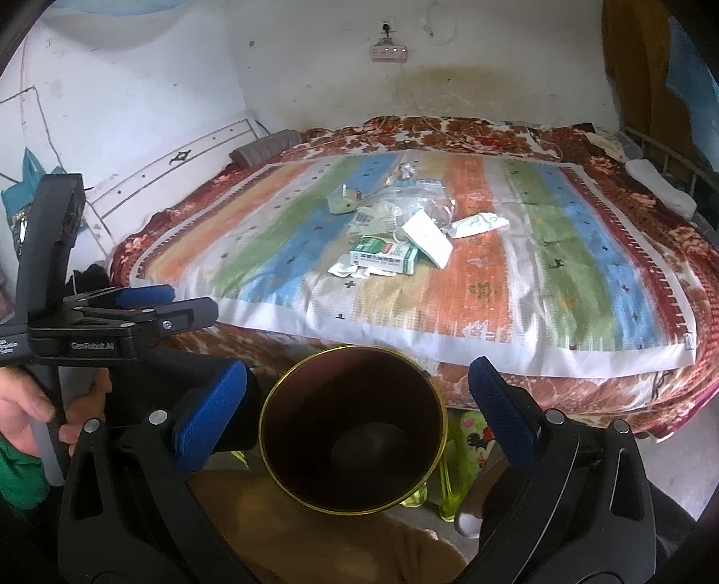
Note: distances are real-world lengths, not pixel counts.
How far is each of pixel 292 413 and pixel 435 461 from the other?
239mm

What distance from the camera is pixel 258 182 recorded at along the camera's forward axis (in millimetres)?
1016

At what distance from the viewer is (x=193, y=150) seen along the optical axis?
1.15 m

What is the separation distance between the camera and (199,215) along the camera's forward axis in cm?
85.9

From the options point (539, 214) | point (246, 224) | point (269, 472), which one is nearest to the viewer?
point (269, 472)

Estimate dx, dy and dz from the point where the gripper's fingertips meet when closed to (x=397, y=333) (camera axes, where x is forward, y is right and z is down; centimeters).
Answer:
(24.1, 5.4, 3.0)

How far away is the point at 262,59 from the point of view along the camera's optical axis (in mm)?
1181

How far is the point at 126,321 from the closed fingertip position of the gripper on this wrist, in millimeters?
117

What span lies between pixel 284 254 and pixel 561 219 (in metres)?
0.61

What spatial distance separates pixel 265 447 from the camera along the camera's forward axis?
0.30 meters

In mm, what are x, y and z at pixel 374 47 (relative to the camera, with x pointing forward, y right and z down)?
(984, 86, -1163)

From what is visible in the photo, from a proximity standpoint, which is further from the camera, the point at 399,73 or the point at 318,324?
the point at 399,73

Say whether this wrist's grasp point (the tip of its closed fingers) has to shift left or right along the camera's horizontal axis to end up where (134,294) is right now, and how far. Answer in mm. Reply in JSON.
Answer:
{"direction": "left", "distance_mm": 195}

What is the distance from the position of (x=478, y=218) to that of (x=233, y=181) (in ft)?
3.48

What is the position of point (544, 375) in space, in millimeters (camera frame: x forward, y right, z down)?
(284, 243, 118)

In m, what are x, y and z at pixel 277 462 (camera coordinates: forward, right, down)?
(0.303, -0.105, 0.239)

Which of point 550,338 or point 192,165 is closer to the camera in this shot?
point 550,338

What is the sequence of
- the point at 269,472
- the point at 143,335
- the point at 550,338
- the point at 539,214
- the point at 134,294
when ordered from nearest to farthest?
the point at 143,335
the point at 134,294
the point at 269,472
the point at 550,338
the point at 539,214

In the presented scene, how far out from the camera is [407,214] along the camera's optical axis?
426 millimetres

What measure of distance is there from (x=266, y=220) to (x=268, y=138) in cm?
97.0

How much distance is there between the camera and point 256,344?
0.51 meters

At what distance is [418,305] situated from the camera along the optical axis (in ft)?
1.21

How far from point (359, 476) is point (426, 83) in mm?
1530

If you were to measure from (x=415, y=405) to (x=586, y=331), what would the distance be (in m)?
0.29

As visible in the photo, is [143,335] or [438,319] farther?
[438,319]

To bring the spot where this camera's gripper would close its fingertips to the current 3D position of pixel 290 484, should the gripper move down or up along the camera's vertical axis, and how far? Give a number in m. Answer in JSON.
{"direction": "down", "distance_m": 0.215}

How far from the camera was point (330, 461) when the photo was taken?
48.0 cm
